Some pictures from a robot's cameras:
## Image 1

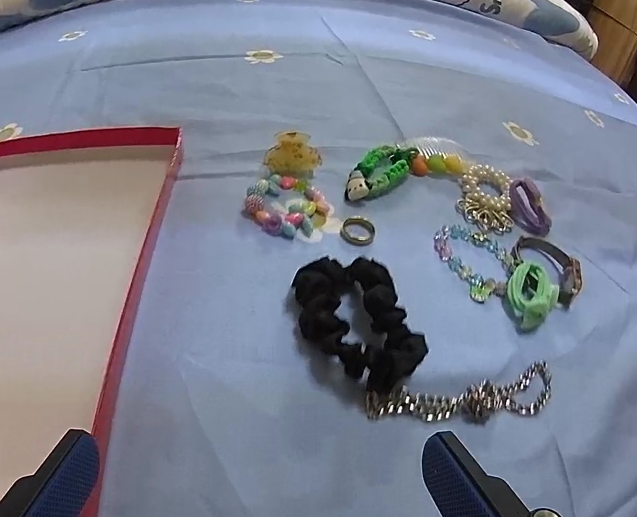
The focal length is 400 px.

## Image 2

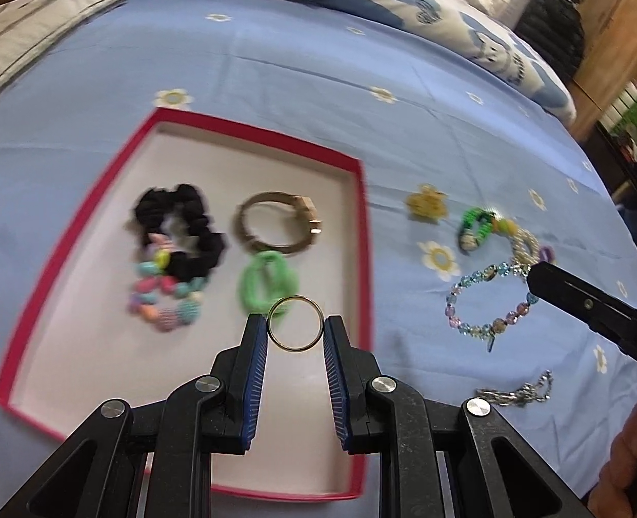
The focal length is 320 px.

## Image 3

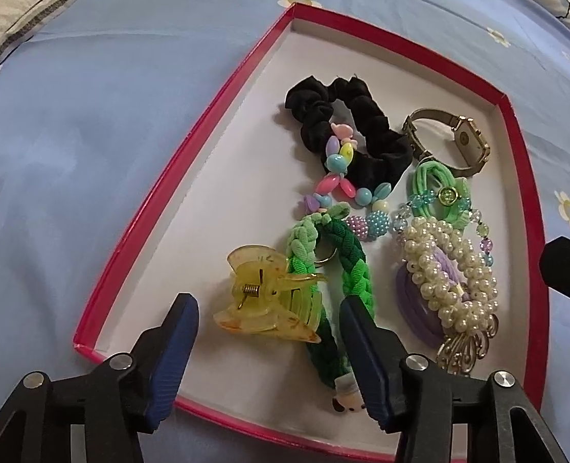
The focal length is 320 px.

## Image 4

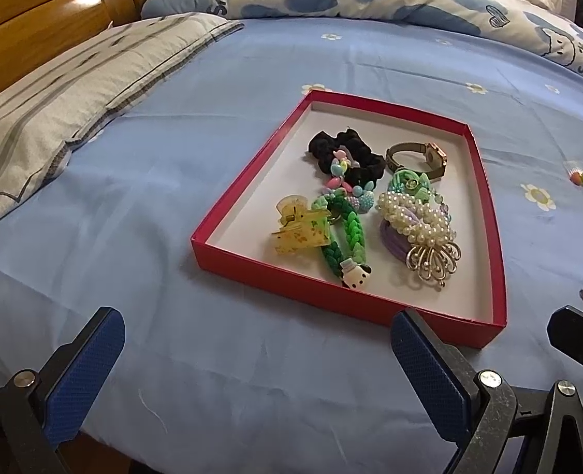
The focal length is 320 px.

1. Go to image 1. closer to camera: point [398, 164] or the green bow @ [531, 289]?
the green bow @ [531, 289]
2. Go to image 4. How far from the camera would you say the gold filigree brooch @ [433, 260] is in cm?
21.4 centimetres
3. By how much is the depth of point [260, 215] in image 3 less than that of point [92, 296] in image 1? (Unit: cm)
5.6 centimetres
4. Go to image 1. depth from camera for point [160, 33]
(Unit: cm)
50.7 centimetres
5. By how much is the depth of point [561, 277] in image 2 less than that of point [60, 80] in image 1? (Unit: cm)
26.7 centimetres
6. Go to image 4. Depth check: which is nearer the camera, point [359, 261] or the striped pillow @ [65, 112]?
point [359, 261]
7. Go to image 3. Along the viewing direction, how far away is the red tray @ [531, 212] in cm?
16.4 centimetres
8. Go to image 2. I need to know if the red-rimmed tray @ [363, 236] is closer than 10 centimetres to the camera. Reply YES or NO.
NO
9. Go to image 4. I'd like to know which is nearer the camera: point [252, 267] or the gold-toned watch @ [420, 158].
point [252, 267]
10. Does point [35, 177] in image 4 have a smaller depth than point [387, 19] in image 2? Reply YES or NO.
YES
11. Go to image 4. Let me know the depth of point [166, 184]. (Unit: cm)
29.0 centimetres
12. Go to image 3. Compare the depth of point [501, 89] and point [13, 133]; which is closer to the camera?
point [13, 133]
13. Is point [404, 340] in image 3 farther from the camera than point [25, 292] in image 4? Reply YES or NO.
NO
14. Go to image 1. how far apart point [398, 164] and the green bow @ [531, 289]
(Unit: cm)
14.2 centimetres
